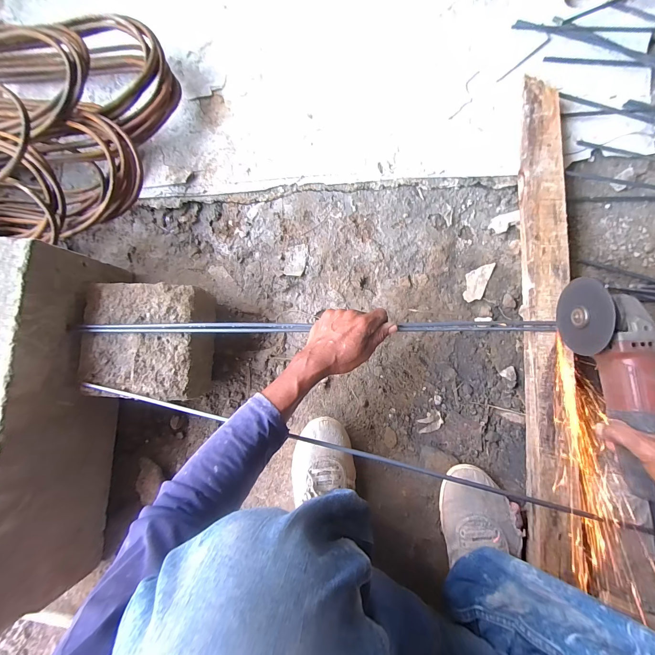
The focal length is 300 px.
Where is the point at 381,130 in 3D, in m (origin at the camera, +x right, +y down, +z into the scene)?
(0.103, -0.377, 0.567)

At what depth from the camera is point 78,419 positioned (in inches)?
21.04

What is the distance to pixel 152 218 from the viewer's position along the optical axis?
0.648 meters

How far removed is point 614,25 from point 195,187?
2.715 ft

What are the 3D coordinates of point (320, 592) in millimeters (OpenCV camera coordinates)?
(-3, 127, 142)

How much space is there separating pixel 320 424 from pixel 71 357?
0.438m

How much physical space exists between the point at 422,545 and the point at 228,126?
871mm

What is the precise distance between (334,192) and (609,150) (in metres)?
0.502

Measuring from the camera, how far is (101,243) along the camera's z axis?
683 millimetres

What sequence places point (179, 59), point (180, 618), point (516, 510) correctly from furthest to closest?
point (179, 59) → point (516, 510) → point (180, 618)

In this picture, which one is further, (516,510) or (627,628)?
(516,510)

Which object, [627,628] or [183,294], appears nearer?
[627,628]

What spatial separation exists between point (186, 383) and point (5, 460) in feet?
0.861

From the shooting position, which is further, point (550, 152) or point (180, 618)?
point (550, 152)

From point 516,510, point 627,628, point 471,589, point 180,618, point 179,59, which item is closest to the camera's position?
point 180,618

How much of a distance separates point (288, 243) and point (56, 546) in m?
0.654

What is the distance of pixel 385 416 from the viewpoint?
54.2cm

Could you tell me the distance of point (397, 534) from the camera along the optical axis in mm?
499

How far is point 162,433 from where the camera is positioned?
61.2cm

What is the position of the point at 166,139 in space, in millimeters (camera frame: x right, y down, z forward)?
(-343, -403, 635)

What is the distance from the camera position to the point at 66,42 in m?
0.528

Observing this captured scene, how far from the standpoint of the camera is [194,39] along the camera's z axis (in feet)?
2.134

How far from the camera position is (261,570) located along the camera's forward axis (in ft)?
0.450
